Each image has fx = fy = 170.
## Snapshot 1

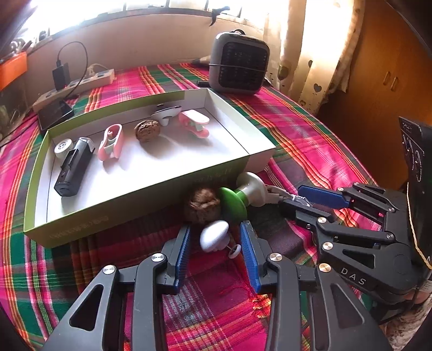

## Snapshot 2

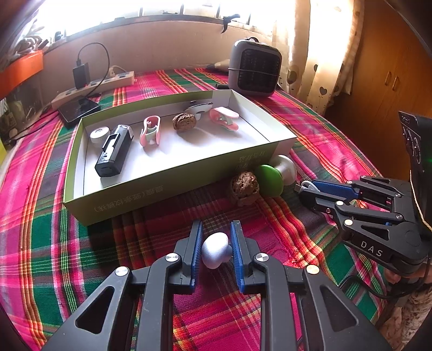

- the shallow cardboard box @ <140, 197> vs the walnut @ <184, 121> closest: the shallow cardboard box
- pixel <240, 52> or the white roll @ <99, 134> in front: the white roll @ <99, 134>
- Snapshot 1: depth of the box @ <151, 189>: 0.105 m
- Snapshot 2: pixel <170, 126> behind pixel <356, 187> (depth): 0.082 m
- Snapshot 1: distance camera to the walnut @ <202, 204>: 0.113 m
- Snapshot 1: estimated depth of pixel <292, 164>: 0.202 m
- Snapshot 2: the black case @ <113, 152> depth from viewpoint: 0.139 m
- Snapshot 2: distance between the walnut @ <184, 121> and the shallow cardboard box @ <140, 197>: 0.111 m
